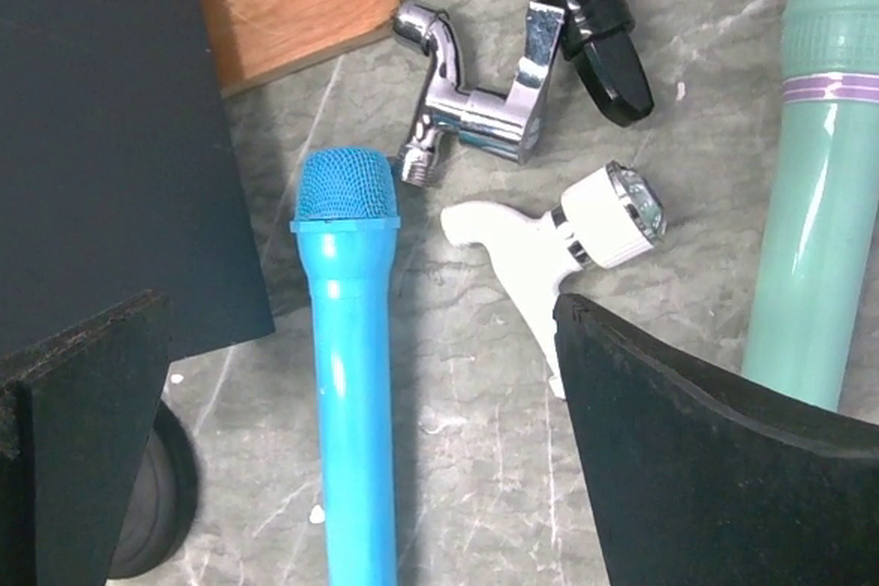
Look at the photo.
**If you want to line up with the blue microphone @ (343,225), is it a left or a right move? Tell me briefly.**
The blue microphone @ (343,225) is positioned to the gripper's left.

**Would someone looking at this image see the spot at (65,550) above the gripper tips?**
No.

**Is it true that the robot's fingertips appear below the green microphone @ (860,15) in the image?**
Yes.

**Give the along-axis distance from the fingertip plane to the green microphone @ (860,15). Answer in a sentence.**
Projected onto the approach axis, the distance from the fingertips to the green microphone @ (860,15) comes to 110 millimeters.

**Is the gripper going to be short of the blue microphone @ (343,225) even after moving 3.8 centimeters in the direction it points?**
yes

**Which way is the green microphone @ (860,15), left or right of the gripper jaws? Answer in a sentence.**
With the gripper as reference, the green microphone @ (860,15) sits to the right.

